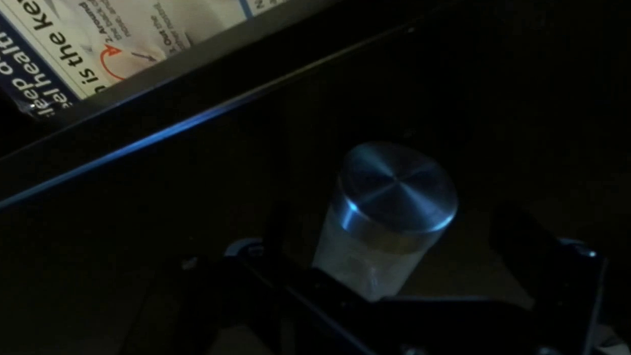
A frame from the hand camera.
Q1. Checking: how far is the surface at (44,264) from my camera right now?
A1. About 18.9 centimetres.

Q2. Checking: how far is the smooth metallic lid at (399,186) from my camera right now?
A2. About 13.1 centimetres.

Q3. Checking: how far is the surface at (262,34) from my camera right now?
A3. About 11.8 centimetres.

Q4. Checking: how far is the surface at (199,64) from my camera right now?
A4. About 12.3 centimetres.

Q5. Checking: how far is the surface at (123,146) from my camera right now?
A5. About 14.0 centimetres.

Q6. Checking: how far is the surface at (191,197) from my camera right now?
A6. About 16.5 centimetres.

